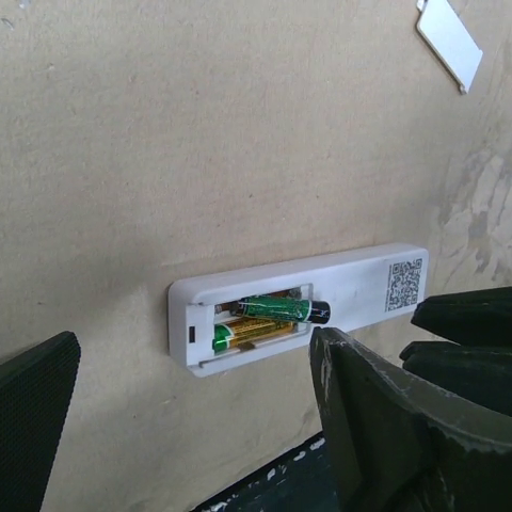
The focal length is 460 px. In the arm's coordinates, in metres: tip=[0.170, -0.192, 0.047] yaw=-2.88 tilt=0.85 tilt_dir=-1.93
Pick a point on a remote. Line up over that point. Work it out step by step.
Remote: pixel (357, 283)
Going straight down, the gripper lands at: (148, 306)
Offset right in the image ≈ 0.098 m
Offset up in the image ≈ 0.001 m
Image right, in the arm's axes = (cos(yaw), sin(yaw)) = (cos(-2.88), sin(-2.88)) = (-0.966, -0.259)
Image up, in the arm's axes = (-sin(yaw), cos(yaw)) = (0.259, -0.966)
Move = offset right · image right + offset up · image up = 0.098 · (-0.966, -0.259) + 0.001 · (0.259, -0.966) = (-0.094, -0.026) m
Target = tip + move = (0.170, -0.192) + (-0.094, -0.026) = (0.076, -0.218) m
Distance to move = √((-0.094)² + (-0.026)²) = 0.098 m
Lined up already (within 0.02 m)? 0.098 ≥ 0.02, so no
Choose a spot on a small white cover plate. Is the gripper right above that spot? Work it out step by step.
Small white cover plate: pixel (448, 41)
Going straight down, the gripper lands at: (148, 306)
Offset right in the image ≈ 0.177 m
Offset up in the image ≈ 0.124 m
Image right, in the arm's axes = (cos(yaw), sin(yaw)) = (cos(-2.88), sin(-2.88)) = (-0.966, -0.259)
Image up, in the arm's axes = (-sin(yaw), cos(yaw)) = (0.259, -0.966)
Move = offset right · image right + offset up · image up = 0.177 · (-0.966, -0.259) + 0.124 · (0.259, -0.966) = (-0.139, -0.166) m
Target = tip + move = (0.170, -0.192) + (-0.139, -0.166) = (0.031, -0.358) m
Distance to move = √((-0.139)² + (-0.166)²) = 0.217 m
Lined up (within 0.02 m)? 0.217 ≥ 0.02, so no
